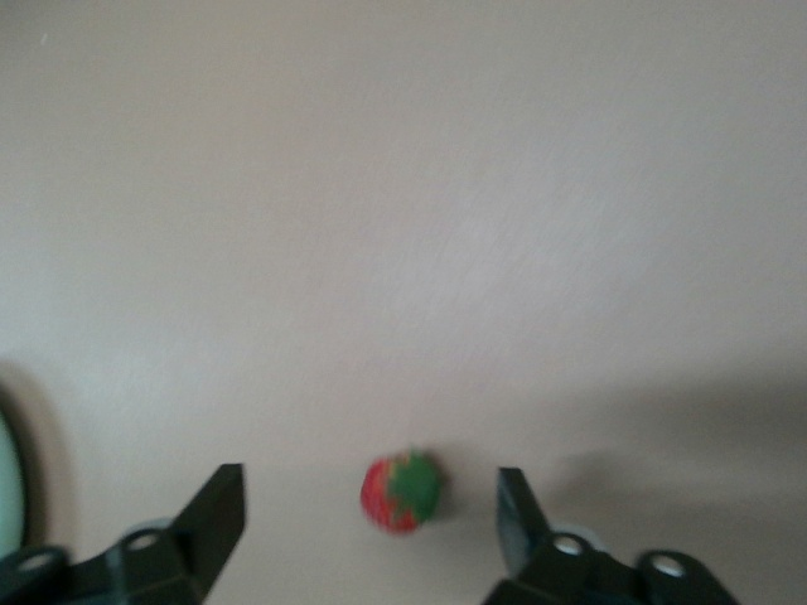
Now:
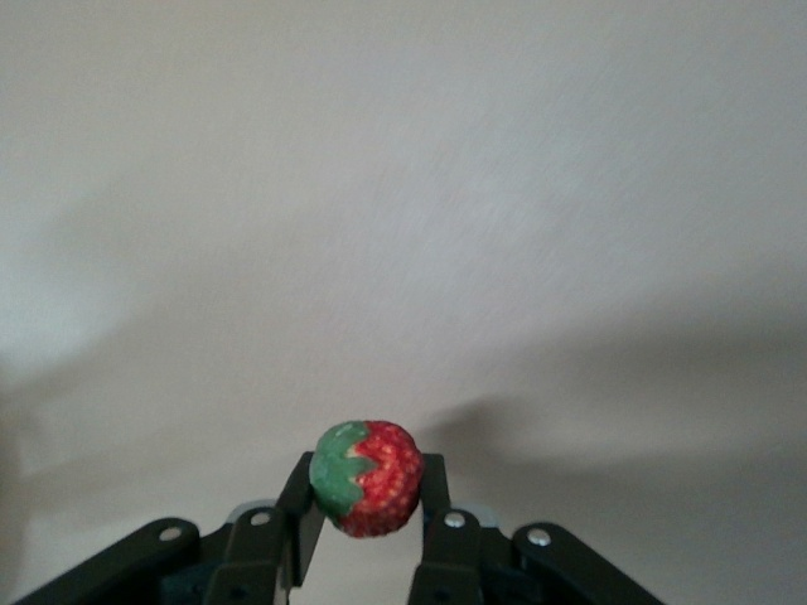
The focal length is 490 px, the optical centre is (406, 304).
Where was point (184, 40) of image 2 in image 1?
[265, 108]
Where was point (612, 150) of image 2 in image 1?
[675, 248]
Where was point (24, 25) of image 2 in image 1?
[126, 85]
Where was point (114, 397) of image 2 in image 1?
[168, 432]
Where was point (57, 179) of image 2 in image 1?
[138, 223]
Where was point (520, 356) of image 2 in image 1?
[569, 441]
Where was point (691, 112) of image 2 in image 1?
[760, 218]
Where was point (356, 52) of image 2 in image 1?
[426, 131]
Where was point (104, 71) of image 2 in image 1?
[190, 129]
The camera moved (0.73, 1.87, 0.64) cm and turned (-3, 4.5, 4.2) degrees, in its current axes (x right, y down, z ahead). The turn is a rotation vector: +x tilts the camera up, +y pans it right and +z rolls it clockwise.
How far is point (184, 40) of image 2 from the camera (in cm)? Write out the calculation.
Same point in image 1: (265, 108)
Lens distortion: small
Corrected for the turn = (265, 108) rotated by (3, -4.5, -4.2) degrees = (203, 85)
Parallax in y = 85 − 40 = 45 px
Pixels from centre = 85 − 304 = -219 px
Depth = (focal length × move down − pixels from centre × move ahead) ÷ parallax = (490 × 1.87 − (-219) × 0.64) ÷ 45 = (916.3 − (-140.16)) ÷ 45 = 1056.46 ÷ 45 = 23.5 cm
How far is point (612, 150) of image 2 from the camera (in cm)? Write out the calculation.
Same point in image 1: (675, 248)
Lens distortion: small
Corrected for the turn = (675, 248) rotated by (3, -4.5, -4.2) degrees = (623, 207)
Parallax in y = 207 − 150 = 57 px
Pixels from centre = 207 − 304 = -97 px
Depth = (focal length × move down − pixels from centre × move ahead) ÷ parallax = (490 × 1.87 − (-97) × 0.64) ÷ 57 = (916.3 − (-62.08)) ÷ 57 = 978.38 ÷ 57 = 17.2 cm
